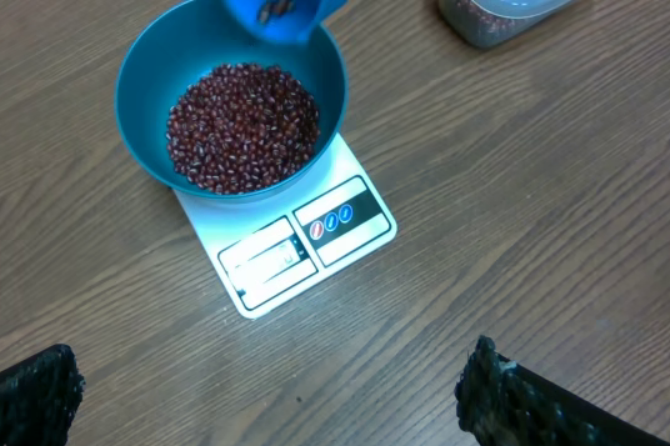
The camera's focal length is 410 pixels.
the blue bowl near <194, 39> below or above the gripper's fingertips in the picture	above
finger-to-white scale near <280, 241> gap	0.248 m
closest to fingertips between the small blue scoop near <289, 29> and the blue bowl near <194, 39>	the small blue scoop
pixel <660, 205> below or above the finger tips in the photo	above
